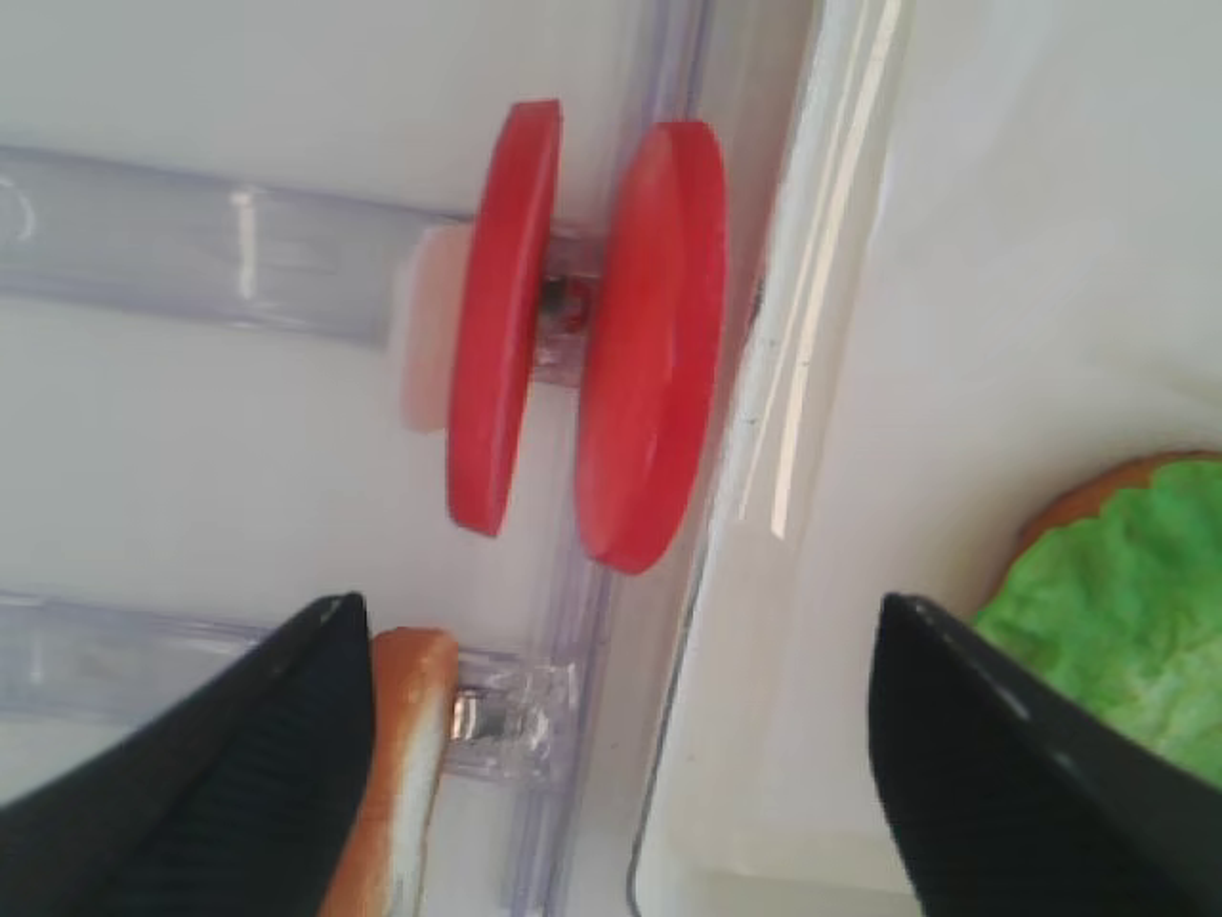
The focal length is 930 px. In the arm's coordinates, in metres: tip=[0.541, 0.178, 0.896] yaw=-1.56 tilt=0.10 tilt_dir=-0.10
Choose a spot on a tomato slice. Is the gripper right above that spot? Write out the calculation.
Tomato slice: at (655, 333)
Where the gripper would land: (614, 522)
Offset right in the image ≈ 0.006 m
Offset up in the image ≈ 0.033 m
Image right, in the arm's axes = (cos(yaw), sin(yaw)) = (cos(-1.56), sin(-1.56)) = (0.011, -1.000)
Image up, in the arm's axes = (-sin(yaw), cos(yaw)) = (1.000, 0.011)
Move = offset right × image right + offset up × image up = 0.006 × (0.011, -1.000) + 0.033 × (1.000, 0.011) = (0.033, -0.006) m
Goal = tip + move = (0.541, 0.178) + (0.033, -0.006) = (0.574, 0.172) m
Distance to move = √(0.033² + (-0.006)²) = 0.034 m
Lined up (within 0.02 m)? 0.034 ≥ 0.02, so no
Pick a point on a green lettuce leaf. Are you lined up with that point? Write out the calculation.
Green lettuce leaf: at (1110, 610)
Where the gripper would land: (614, 522)
Offset right in the image ≈ 0.119 m
Offset up in the image ≈ -0.047 m
Image right, in the arm's axes = (cos(yaw), sin(yaw)) = (cos(-1.56), sin(-1.56)) = (0.011, -1.000)
Image up, in the arm's axes = (-sin(yaw), cos(yaw)) = (1.000, 0.011)
Move = offset right × image right + offset up × image up = 0.119 × (0.011, -1.000) + (-0.047) × (1.000, 0.011) = (-0.046, -0.120) m
Goal = tip + move = (0.541, 0.178) + (-0.046, -0.120) = (0.495, 0.058) m
Distance to move = √((-0.046)² + (-0.120)²) = 0.129 m
Lined up (within 0.02 m)? 0.129 ≥ 0.02, so no
